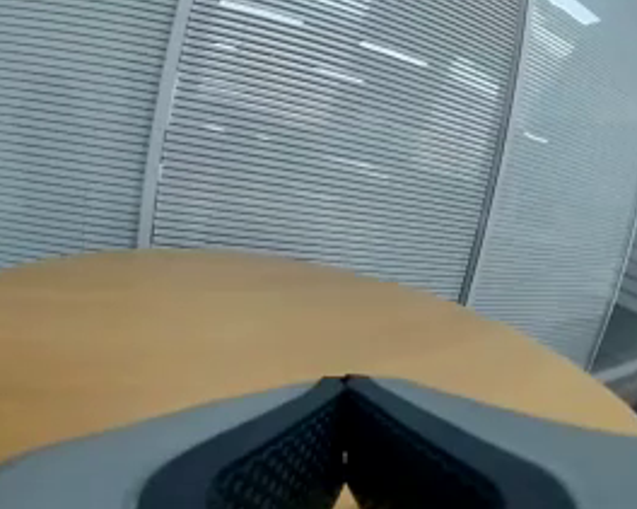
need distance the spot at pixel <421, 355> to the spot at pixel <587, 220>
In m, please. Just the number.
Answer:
1.421
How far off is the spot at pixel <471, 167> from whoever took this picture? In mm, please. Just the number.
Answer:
1146
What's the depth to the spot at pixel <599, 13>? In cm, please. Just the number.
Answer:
110.2
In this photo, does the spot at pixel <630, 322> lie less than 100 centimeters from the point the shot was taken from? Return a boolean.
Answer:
False
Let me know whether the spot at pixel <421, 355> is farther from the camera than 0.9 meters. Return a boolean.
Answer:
False
